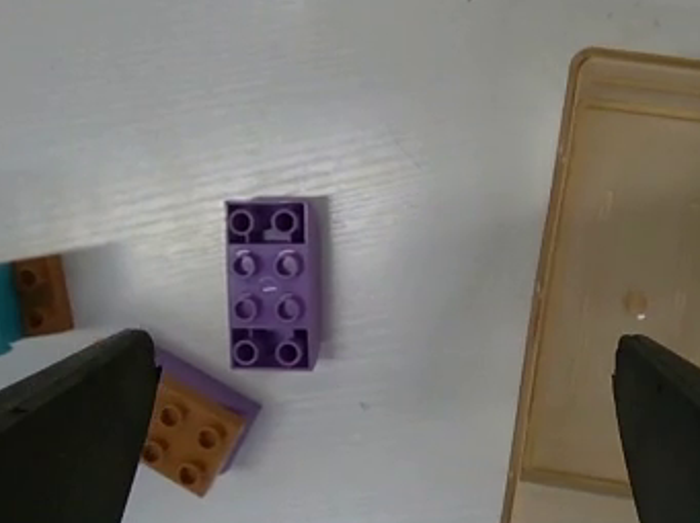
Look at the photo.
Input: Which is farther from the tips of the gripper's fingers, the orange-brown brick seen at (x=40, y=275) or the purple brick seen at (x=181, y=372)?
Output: The orange-brown brick.
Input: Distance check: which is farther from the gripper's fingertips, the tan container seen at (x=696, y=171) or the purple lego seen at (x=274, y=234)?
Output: The tan container.
